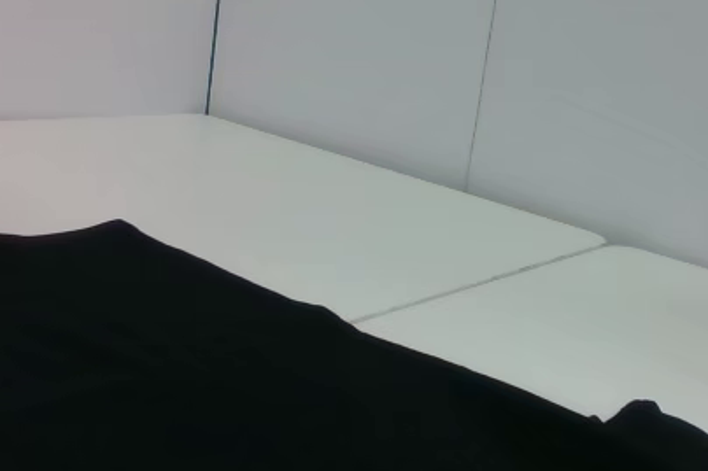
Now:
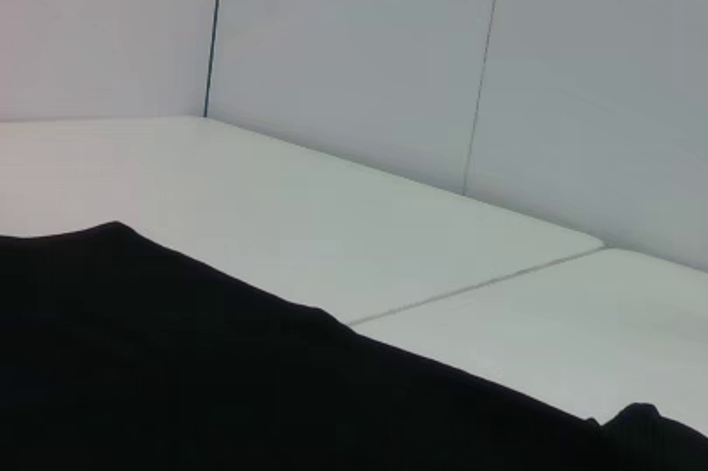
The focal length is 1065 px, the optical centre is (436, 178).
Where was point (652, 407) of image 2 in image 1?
[654, 403]
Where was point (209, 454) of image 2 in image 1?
[214, 452]
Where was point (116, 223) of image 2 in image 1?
[119, 221]
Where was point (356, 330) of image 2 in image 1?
[360, 327]
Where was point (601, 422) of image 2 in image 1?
[604, 420]
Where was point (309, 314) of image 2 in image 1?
[313, 312]
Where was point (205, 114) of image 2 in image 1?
[207, 112]
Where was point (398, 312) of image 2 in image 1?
[401, 310]
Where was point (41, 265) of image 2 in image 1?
[44, 263]
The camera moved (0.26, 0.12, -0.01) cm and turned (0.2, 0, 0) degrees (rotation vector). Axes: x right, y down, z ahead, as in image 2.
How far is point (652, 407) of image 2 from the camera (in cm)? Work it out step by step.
Same point in image 1: (654, 403)
Lens distortion: small
Without the rotation = (654, 403) rotated by (-0.2, 0, 0) degrees = (654, 407)
Parallax in x = 654 - 652 = 2 px, too small to triangulate
Estimated depth ≈ 63.1 cm
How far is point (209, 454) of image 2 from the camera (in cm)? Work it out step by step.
Same point in image 1: (214, 452)
Lens distortion: small
Without the rotation = (214, 452) rotated by (-0.2, 0, 0) degrees = (214, 456)
Parallax in x = 214 - 209 = 5 px, too small to triangulate
Estimated depth ≈ 49.8 cm
